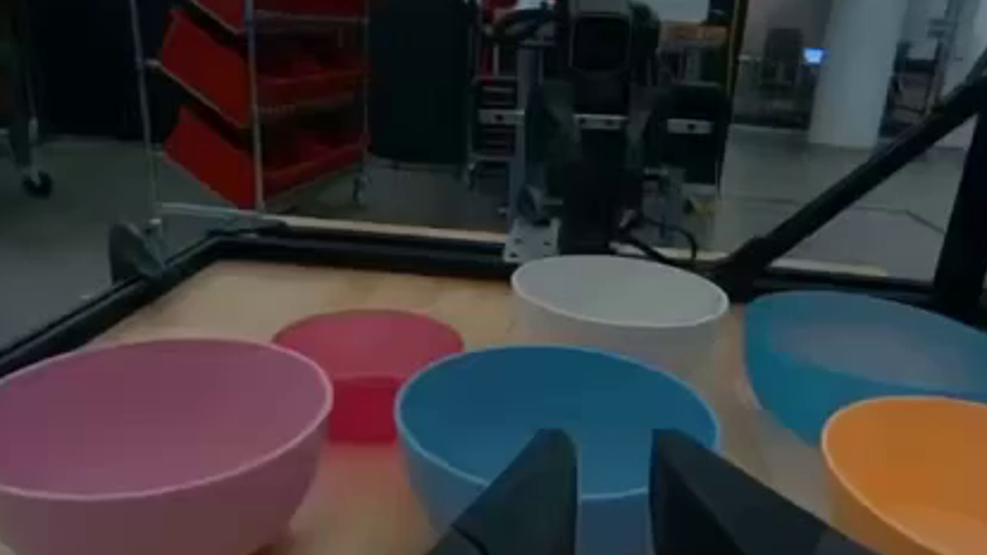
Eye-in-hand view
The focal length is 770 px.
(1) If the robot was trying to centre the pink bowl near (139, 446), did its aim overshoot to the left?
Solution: no
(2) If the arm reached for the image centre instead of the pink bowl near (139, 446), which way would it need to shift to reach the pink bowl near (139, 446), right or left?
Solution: left
